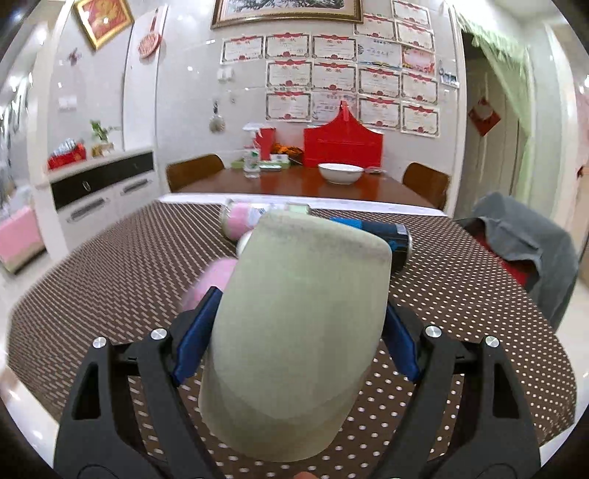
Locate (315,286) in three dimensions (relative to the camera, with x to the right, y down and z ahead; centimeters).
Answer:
(0.7, 2.1, 7.8)

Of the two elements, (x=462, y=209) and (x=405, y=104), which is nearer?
(x=405, y=104)

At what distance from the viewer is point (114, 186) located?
1.019 meters

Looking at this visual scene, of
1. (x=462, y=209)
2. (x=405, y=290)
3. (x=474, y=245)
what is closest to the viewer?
(x=405, y=290)

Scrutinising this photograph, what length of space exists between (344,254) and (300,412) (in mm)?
65

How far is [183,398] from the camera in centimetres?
12.3

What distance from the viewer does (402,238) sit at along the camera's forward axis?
267 millimetres

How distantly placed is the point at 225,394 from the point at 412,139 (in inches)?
58.82

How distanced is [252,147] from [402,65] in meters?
1.078

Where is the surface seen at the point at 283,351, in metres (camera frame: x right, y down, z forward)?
(-0.004, 0.043, 0.071)

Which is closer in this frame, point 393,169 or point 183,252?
point 183,252

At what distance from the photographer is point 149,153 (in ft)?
4.303

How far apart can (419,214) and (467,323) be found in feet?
1.252

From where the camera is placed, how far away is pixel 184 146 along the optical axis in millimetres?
1349

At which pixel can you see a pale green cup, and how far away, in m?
[298,331], 0.073 m

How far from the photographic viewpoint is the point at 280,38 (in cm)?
102.7

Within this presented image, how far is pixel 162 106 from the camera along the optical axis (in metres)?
1.239

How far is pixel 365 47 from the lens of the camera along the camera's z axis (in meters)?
1.005

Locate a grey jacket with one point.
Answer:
(523,251)
